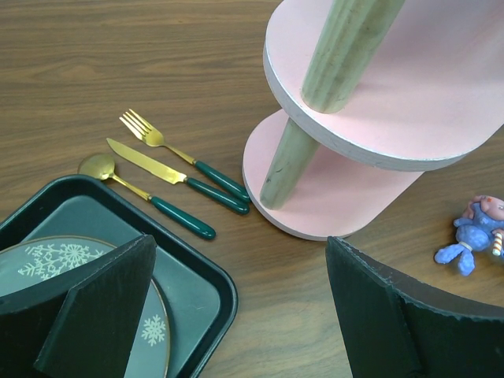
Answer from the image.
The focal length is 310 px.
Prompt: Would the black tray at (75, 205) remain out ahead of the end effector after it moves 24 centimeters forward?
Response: no

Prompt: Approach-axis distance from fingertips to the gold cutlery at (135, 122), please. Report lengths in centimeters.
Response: 24.5 centimeters

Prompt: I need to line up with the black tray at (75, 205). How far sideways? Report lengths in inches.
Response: 7.5 inches to the left

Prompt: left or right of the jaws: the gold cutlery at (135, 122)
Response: left

